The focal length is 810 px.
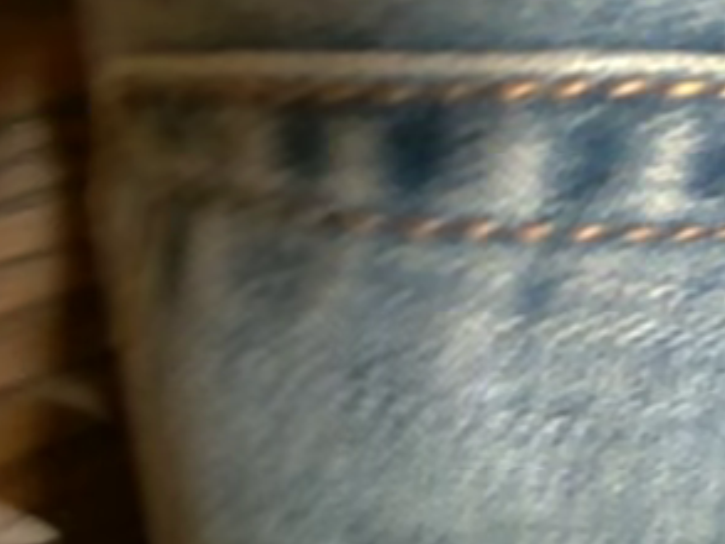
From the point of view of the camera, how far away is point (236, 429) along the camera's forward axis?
91 mm

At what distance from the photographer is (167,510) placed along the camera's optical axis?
3.58 inches

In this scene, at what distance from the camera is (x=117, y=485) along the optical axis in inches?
3.60

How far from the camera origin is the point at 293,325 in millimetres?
90

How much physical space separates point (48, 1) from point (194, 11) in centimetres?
1.2

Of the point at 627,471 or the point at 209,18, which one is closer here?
the point at 209,18

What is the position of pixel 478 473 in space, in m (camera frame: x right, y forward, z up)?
(0.015, 0.100, -0.025)

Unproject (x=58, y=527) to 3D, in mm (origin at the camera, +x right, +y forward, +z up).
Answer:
(-32, 91, -27)

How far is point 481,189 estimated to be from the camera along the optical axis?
9.1cm

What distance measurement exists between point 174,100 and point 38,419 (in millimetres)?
35

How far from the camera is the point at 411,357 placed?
0.094m

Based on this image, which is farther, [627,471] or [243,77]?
[627,471]

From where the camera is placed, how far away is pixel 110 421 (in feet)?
0.291

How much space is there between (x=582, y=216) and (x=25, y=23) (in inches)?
2.39

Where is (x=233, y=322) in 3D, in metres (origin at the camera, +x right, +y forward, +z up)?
(-0.013, 0.088, -0.005)

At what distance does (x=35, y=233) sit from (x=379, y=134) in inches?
1.36

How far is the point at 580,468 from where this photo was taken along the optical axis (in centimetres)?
10.2

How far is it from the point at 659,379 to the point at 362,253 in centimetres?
4.3

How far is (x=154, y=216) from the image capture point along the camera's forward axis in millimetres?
83
